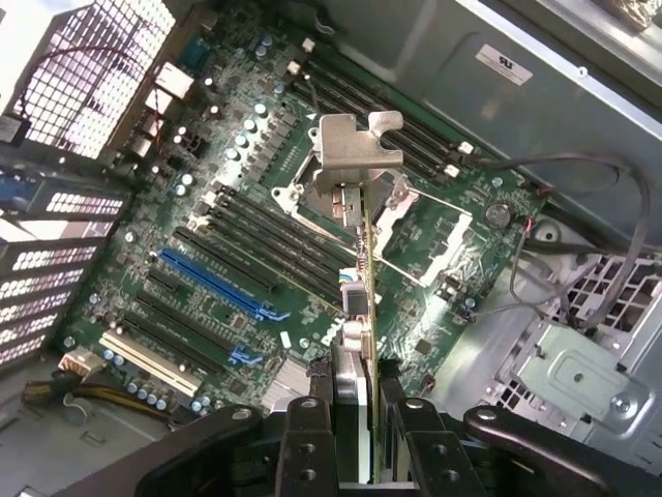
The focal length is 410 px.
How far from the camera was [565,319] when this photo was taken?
318mm

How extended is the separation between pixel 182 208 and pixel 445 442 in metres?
0.289

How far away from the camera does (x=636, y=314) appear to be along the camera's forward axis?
271 mm

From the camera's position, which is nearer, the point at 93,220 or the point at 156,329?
the point at 93,220

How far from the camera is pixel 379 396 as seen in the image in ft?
0.432

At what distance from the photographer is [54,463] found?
24.5 cm

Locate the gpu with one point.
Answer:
(359,281)

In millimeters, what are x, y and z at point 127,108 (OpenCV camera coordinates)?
(-143, -102, 285)

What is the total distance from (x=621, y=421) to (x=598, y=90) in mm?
216

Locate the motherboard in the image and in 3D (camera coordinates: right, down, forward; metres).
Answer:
(260,238), at (-0.056, -0.012, 0.326)

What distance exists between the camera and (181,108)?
312 millimetres

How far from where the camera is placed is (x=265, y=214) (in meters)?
0.322

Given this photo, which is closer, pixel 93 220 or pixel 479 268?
pixel 93 220

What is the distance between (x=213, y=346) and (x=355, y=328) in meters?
0.212

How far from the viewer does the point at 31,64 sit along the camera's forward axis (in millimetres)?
176

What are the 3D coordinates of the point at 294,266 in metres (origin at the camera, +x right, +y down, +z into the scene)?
(-0.029, 0.011, 0.328)

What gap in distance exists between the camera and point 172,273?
1.079 feet

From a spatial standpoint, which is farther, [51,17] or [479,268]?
[479,268]
